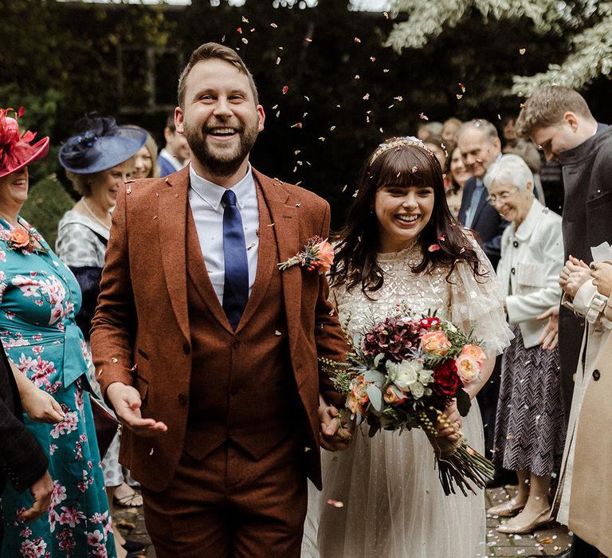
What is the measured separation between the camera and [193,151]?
295 centimetres

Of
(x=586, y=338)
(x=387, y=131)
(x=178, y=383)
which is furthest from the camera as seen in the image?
(x=387, y=131)

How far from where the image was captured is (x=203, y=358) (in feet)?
9.21

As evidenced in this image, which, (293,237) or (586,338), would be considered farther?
(586,338)

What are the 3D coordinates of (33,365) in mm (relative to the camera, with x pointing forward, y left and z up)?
(3961, 1357, -430)

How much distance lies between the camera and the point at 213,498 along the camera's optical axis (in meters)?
2.87

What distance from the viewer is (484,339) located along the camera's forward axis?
3535mm

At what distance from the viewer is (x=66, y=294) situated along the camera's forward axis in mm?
4137

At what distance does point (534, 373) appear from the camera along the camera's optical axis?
5.41 metres

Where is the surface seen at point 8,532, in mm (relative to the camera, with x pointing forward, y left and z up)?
(3863, 1443, -1227)

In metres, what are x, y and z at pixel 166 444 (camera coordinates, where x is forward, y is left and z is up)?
(2.82, 0.49, -0.59)

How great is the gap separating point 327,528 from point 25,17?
41.2 ft

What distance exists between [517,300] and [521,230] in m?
0.53

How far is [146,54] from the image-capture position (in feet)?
50.1

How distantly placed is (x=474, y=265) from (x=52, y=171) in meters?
10.7

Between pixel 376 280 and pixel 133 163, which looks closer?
pixel 376 280

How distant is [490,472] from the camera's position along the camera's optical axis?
10.6ft

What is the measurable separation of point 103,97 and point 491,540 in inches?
481

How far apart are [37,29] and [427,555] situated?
12779 millimetres

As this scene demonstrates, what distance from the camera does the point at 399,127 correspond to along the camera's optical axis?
37.2 feet

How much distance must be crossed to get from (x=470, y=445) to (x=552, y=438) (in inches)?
76.3

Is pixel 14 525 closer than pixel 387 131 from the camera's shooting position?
Yes

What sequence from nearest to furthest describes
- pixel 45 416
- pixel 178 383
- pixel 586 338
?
pixel 178 383 → pixel 45 416 → pixel 586 338
